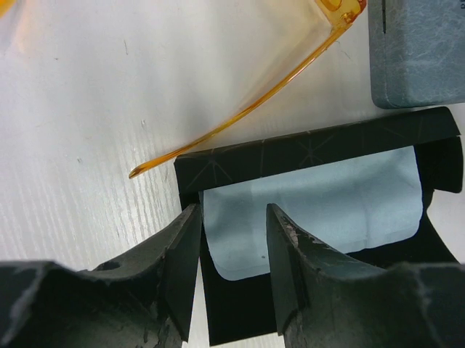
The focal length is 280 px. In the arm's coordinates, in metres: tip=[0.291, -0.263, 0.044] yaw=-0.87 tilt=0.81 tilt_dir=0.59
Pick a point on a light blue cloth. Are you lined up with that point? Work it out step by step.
Light blue cloth: at (312, 204)
Where the gripper would land if lowered vertically: (229, 203)
Gap right in the image: about 0.052 m
Gap up in the image: about -0.002 m
Image right, in the arm's axes = (cos(yaw), sin(yaw)) = (cos(-0.87), sin(-0.87)) = (0.645, -0.764)
Image up, in the arm's axes = (-sin(yaw), cos(yaw)) = (0.764, 0.645)
Move = gap right * image right + gap up * image up = 0.052 * (0.645, -0.764) + (-0.002) * (0.764, 0.645) = (0.032, -0.041) m
Goal = tip + move = (0.291, -0.263) + (0.032, -0.041) = (0.323, -0.304) m
Distance to move = sqrt(0.032^2 + (-0.041)^2) = 0.052 m
Lined up (within 0.02 m)? 0.052 >= 0.02, so no
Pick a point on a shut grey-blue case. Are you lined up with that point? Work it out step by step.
Shut grey-blue case: at (418, 51)
Where the gripper would land if lowered vertically: (229, 203)
Gap right in the image: about 0.098 m
Gap up in the image: about 0.084 m
Image right, in the arm's axes = (cos(yaw), sin(yaw)) = (cos(-0.87), sin(-0.87)) = (0.645, -0.764)
Image up, in the arm's axes = (-sin(yaw), cos(yaw)) = (0.764, 0.645)
Move = gap right * image right + gap up * image up = 0.098 * (0.645, -0.764) + 0.084 * (0.764, 0.645) = (0.127, -0.021) m
Goal = tip + move = (0.291, -0.263) + (0.127, -0.021) = (0.418, -0.284) m
Distance to move = sqrt(0.127^2 + (-0.021)^2) = 0.129 m
Lined up (within 0.02 m)? 0.129 >= 0.02, so no
